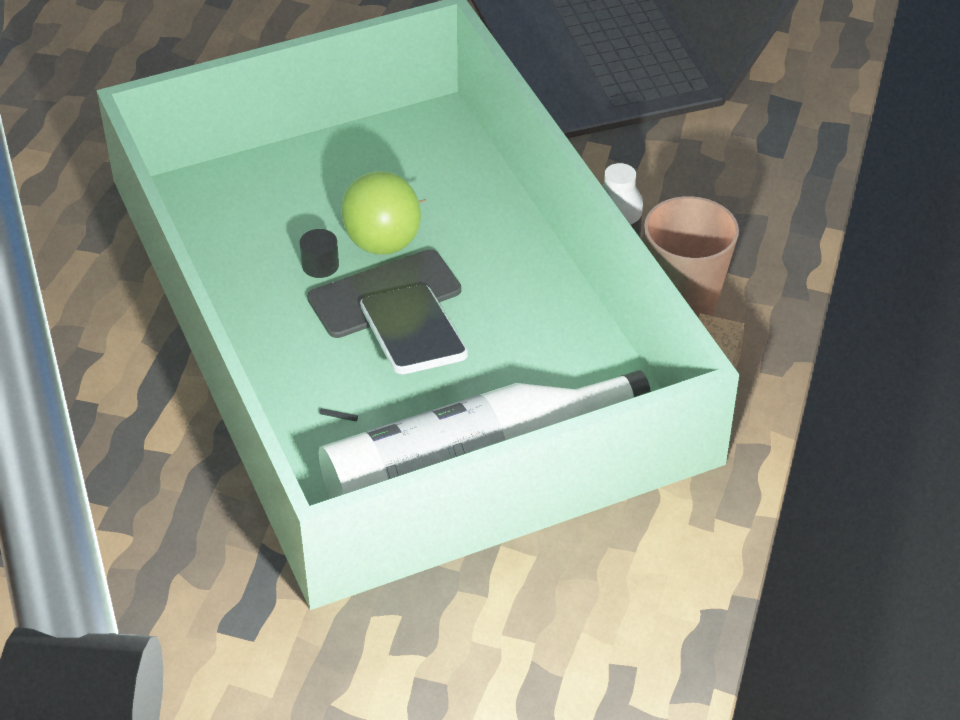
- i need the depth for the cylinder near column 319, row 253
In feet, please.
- 6.0 feet
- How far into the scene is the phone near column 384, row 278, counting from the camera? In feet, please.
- 6.0 feet
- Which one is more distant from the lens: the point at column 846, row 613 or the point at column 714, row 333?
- the point at column 846, row 613
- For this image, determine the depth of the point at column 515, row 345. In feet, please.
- 5.8 feet
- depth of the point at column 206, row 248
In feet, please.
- 6.1 feet
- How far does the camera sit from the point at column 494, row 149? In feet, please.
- 6.5 feet
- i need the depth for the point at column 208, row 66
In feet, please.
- 6.2 feet
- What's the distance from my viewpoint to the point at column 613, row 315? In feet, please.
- 5.9 feet
